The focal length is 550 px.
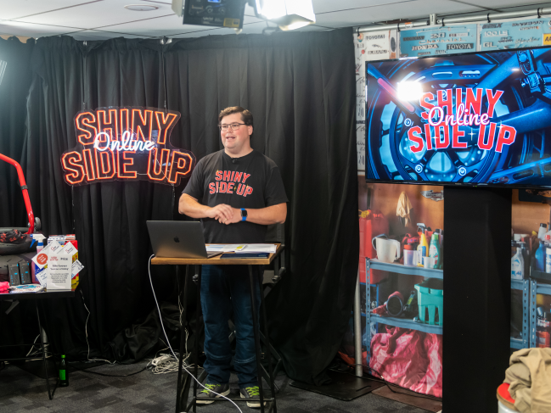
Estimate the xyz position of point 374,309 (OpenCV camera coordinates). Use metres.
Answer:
(0.68, 0.70, 3.75)

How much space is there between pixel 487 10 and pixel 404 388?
236 centimetres

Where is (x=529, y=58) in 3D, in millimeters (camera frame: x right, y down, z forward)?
(1199, -698, 2614)

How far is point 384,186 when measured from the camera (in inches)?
144

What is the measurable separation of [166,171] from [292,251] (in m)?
1.10

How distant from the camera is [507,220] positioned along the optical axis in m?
2.85

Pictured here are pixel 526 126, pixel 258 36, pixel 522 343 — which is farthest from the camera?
pixel 258 36

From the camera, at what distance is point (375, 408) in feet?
10.6

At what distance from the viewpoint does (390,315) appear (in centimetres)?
368

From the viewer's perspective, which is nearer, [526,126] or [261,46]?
[526,126]

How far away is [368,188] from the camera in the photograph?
373 centimetres

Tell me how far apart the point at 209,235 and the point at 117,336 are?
4.61 ft

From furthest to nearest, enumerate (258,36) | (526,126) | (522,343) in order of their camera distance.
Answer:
(258,36)
(522,343)
(526,126)

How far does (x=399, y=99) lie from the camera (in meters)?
3.03

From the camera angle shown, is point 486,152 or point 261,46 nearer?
point 486,152

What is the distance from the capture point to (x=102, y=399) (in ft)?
11.0

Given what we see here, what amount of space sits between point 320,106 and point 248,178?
2.68ft

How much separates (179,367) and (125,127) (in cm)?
197

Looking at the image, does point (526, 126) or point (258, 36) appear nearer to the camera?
point (526, 126)

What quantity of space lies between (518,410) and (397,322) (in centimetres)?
128

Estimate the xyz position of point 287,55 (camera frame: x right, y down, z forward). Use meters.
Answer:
(0.08, -1.04, 3.77)

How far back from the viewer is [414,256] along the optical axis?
355cm

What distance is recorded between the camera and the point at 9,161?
3.79m
